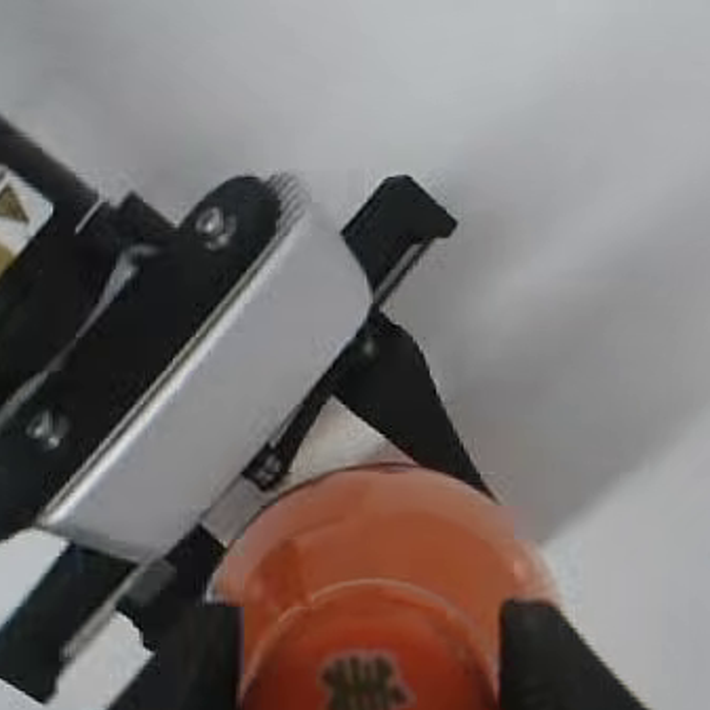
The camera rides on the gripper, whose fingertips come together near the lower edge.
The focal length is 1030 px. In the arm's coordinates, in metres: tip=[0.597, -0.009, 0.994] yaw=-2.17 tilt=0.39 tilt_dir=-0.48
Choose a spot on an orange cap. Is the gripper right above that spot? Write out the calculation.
Orange cap: at (369, 683)
Spot straight below the gripper: (373, 684)
Gap right in the image ~ 0.000 m
Gap up in the image ~ 0.004 m
Image right, in the arm's axes = (cos(yaw), sin(yaw)) = (cos(-2.17), sin(-2.17)) = (-0.564, -0.826)
Image up, in the arm's axes = (-sin(yaw), cos(yaw)) = (0.826, -0.564)
Move = gap right * image right + gap up * image up = 0.000 * (-0.564, -0.826) + 0.004 * (0.826, -0.564) = (0.003, -0.002) m
New position = tip + move = (0.597, -0.009) + (0.003, -0.002) = (0.600, -0.011) m
Length of the move = sqrt(0.003**2 + (-0.002)**2) = 0.004 m
Lined up (within 0.02 m)? 0.004 < 0.02, so yes
